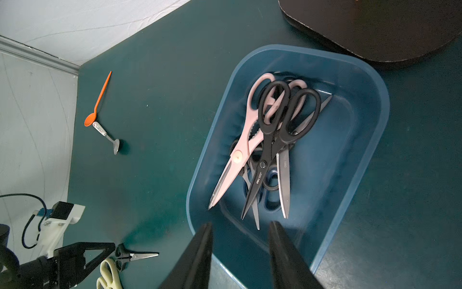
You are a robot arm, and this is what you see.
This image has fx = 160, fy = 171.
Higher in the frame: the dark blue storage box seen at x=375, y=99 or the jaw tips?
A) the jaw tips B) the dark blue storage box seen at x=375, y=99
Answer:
B
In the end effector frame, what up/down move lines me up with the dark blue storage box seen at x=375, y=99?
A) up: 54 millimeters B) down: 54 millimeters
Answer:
A
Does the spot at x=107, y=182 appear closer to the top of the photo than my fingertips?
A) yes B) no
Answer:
A
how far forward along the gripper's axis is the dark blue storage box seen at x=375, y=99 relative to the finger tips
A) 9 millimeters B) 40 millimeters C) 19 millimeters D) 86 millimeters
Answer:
D
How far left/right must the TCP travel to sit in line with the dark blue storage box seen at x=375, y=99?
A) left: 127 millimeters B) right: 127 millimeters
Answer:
B
